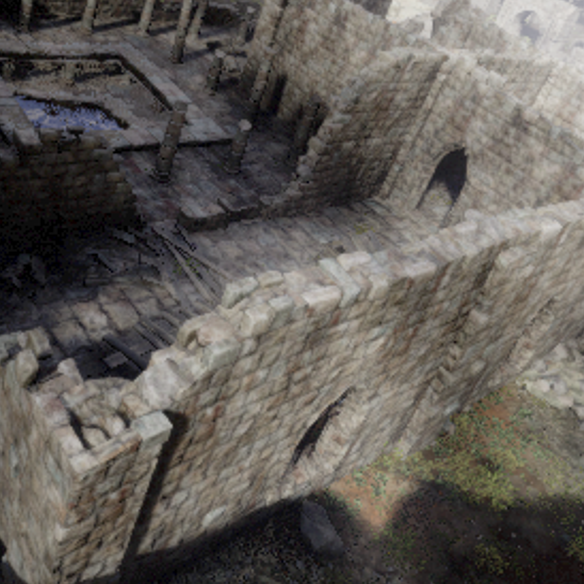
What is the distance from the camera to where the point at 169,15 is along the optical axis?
39.7 meters

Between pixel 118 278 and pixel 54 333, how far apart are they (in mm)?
2715

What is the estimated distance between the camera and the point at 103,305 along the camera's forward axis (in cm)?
1925

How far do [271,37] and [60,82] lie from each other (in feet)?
34.5

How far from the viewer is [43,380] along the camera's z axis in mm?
11000

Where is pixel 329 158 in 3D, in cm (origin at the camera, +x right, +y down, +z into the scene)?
(139, -519, 2564)

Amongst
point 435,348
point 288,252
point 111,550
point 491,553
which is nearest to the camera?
point 111,550

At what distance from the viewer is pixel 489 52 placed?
2812cm

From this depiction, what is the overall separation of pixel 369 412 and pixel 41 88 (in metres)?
21.3

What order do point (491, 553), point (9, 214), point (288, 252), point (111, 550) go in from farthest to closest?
point (288, 252)
point (9, 214)
point (491, 553)
point (111, 550)

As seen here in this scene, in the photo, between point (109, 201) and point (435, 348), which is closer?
point (435, 348)

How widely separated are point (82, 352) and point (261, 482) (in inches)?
245

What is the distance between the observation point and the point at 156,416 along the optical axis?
963cm

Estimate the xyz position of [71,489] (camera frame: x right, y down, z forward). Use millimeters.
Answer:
(-2789, 2365, 9124)

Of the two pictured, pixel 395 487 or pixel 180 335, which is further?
pixel 395 487

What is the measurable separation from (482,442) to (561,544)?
116 inches

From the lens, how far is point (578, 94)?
3220cm

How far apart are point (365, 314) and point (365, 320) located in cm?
20

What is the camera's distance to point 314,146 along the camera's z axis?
2503 centimetres

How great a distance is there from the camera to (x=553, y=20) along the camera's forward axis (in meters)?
70.9

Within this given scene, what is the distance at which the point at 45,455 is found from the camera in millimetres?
9628

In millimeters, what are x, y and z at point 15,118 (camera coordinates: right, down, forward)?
(-10448, -6581, 24585)

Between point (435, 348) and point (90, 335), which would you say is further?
point (90, 335)
